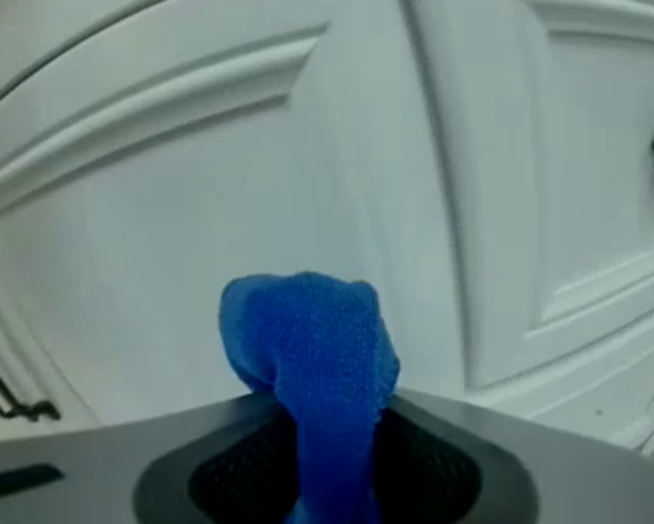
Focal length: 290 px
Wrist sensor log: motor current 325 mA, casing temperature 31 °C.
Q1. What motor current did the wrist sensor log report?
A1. The motor current was 325 mA.

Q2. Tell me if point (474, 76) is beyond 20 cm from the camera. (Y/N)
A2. N.

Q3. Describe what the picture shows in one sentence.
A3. A gripper holds a bunched-up blue cloth in front of white cabinet doors with raised panel trim and dark handles.

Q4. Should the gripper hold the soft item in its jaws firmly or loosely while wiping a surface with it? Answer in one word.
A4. Firmly

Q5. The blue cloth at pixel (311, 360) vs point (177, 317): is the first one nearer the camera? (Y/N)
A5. Y.

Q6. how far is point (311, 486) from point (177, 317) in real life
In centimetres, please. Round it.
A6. 10 cm.

